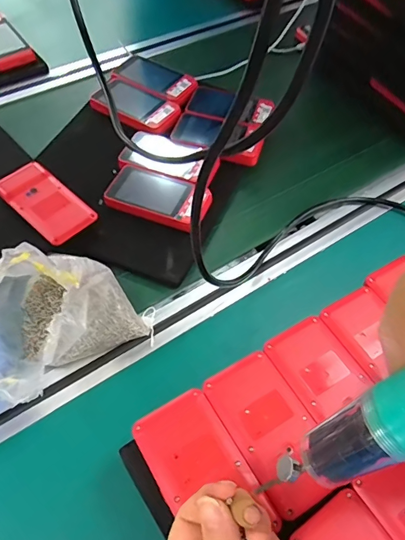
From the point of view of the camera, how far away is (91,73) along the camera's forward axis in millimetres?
674

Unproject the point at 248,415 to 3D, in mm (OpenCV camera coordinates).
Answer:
(36, 114, 312)

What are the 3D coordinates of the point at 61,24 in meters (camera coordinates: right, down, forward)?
(-0.293, -0.512, 0.947)

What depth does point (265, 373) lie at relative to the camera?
33.2 cm

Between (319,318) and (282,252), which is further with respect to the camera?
(282,252)

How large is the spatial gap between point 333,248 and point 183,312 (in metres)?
0.20

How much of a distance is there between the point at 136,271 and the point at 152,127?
22.6 centimetres

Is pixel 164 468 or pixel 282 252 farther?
pixel 282 252

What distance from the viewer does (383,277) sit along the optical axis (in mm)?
390

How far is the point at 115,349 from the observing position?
0.43 metres

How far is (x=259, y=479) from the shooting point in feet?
0.94

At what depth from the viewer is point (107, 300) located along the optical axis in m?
0.43

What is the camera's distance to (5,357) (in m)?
0.38

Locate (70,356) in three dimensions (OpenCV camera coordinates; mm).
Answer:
(-129, 86, 411)

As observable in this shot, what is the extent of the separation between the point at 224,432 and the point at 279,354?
0.267 ft

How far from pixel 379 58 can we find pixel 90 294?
544 millimetres

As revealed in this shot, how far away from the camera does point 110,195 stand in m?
0.52

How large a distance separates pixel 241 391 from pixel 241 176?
33.2 centimetres

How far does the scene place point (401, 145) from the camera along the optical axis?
0.64 m

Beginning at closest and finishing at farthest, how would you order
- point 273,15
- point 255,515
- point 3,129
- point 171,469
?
point 273,15 < point 255,515 < point 171,469 < point 3,129

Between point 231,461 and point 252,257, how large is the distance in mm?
259

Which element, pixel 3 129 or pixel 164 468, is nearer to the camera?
pixel 164 468

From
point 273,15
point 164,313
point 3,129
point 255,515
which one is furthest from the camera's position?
point 3,129
